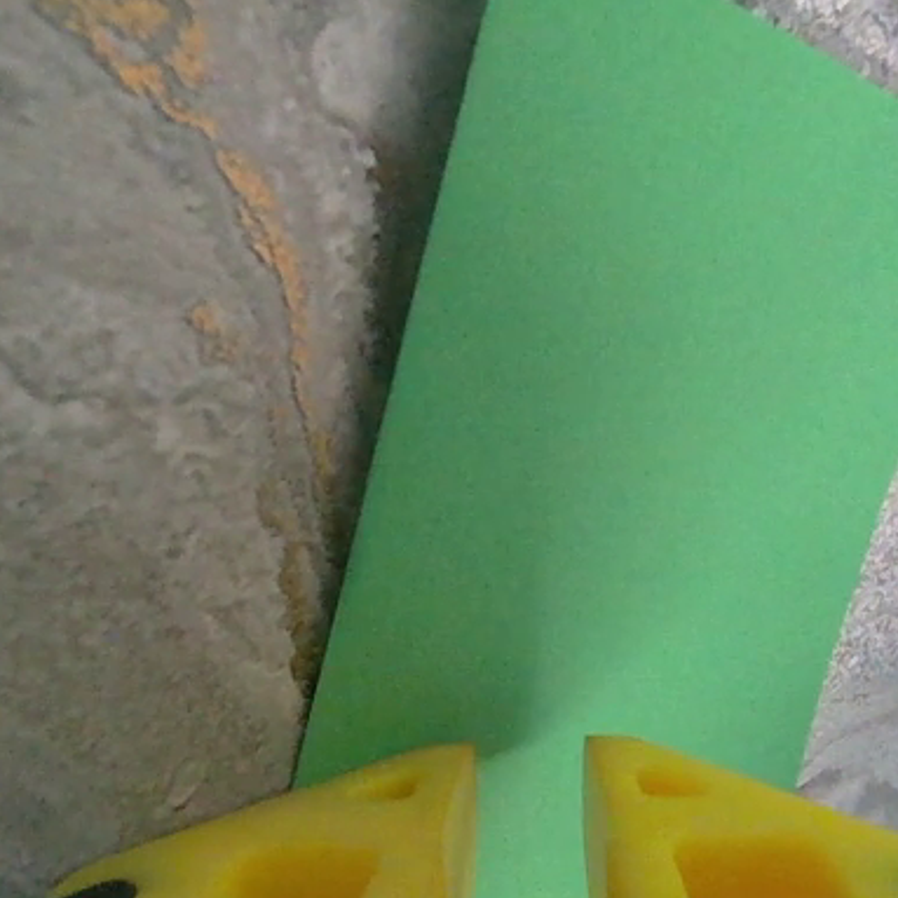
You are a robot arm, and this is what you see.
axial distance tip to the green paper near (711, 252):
1.7cm.
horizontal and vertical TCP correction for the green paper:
Right 1.8cm; up 5.0cm.
